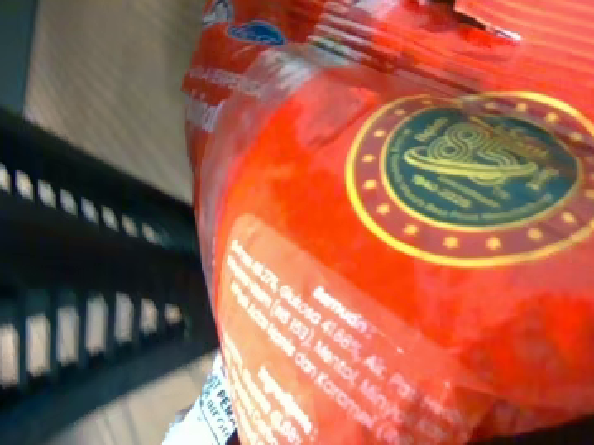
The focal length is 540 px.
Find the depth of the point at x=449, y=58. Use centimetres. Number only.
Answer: 10
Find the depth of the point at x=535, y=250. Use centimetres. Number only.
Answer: 7
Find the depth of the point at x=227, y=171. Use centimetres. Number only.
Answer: 9
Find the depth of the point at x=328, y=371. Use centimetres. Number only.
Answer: 7
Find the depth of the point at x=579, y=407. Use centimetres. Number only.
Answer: 6
